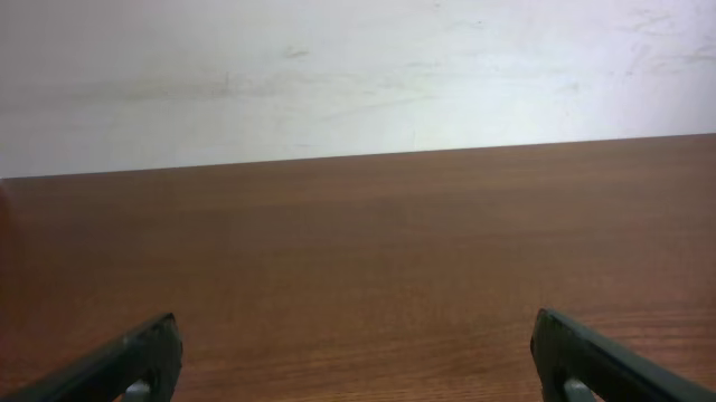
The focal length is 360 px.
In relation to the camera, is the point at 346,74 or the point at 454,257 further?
the point at 346,74

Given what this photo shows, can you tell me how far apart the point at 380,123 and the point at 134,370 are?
0.562m

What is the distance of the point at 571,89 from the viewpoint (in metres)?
0.602

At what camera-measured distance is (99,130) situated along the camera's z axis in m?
0.572

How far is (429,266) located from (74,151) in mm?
595

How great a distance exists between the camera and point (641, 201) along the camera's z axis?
18.47 inches

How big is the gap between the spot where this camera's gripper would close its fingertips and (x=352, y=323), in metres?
0.232

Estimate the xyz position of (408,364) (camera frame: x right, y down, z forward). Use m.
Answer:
(0.038, 0.125, 0.278)

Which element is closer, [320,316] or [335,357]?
[335,357]

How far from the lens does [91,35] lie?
508 millimetres

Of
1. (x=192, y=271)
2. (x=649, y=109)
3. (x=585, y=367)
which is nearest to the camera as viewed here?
(x=585, y=367)

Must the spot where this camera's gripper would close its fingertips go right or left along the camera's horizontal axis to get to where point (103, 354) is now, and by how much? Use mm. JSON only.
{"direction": "left", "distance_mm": 48}

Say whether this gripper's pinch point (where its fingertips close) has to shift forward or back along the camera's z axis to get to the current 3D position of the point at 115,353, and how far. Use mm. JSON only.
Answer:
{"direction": "back", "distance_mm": 24}

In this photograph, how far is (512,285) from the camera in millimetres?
348

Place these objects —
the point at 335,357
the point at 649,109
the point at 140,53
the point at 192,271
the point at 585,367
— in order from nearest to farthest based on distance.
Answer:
the point at 585,367
the point at 335,357
the point at 192,271
the point at 140,53
the point at 649,109

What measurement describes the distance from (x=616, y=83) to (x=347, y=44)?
0.456 metres

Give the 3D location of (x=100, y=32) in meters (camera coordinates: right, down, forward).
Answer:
(-0.366, -0.239, 0.508)

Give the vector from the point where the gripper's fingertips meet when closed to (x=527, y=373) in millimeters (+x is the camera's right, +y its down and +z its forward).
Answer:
(126, 94, 172)

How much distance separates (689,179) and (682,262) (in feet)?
0.751

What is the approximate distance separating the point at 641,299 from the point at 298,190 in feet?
1.361

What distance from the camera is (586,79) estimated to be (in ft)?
1.955

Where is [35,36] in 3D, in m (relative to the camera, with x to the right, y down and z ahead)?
(-0.453, -0.232, 0.504)

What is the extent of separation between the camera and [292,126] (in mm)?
597

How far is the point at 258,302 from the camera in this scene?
1.122 feet

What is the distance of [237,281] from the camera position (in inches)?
14.42

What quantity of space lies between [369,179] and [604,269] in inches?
12.50

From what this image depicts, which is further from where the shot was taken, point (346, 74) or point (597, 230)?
point (346, 74)
